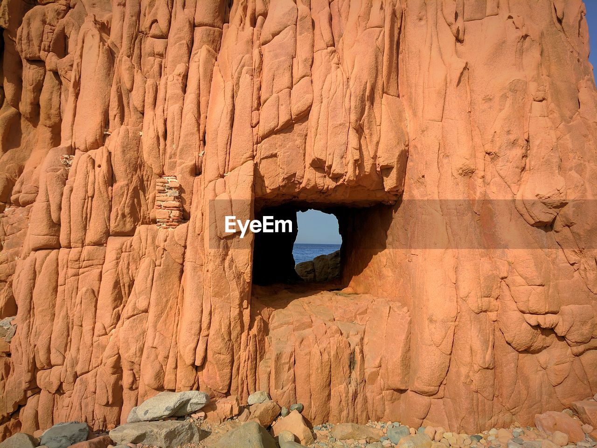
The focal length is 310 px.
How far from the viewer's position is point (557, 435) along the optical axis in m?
5.22

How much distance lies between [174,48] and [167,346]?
5.68 metres

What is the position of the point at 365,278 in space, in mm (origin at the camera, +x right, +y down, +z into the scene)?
(1701, 1393, 7875)

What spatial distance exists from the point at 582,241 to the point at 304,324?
210 inches

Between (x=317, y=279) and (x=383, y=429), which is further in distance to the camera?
(x=317, y=279)

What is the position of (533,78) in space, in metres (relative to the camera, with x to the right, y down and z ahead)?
(4.43, -2.74, 5.83)

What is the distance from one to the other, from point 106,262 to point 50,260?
34.8 inches

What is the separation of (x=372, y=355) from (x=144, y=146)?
5957 millimetres

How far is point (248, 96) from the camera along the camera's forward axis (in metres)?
5.93

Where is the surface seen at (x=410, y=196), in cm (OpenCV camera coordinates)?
(238, -58, 661)

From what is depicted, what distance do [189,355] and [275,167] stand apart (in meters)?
3.76

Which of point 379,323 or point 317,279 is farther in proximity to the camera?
point 317,279

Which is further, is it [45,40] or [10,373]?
[45,40]

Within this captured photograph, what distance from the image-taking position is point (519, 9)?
6.17 meters

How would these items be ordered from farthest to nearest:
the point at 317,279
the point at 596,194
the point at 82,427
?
the point at 317,279 > the point at 596,194 > the point at 82,427

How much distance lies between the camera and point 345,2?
21.8ft

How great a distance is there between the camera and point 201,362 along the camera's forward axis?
5.41m

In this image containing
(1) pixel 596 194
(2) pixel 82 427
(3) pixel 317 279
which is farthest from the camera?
(3) pixel 317 279

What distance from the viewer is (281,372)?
227 inches

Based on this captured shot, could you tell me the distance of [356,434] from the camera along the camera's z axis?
17.5ft

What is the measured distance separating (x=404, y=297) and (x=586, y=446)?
11.7ft

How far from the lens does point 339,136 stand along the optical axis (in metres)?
6.10

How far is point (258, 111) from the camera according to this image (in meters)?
6.06
